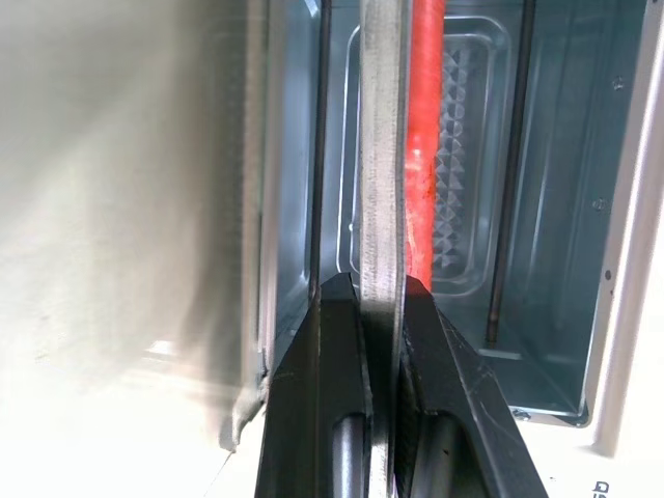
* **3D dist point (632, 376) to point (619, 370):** 4mm.
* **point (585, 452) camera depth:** 183mm.
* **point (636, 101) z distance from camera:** 153mm.
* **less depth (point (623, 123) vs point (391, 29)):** Point (391, 29).
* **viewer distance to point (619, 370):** 169mm.
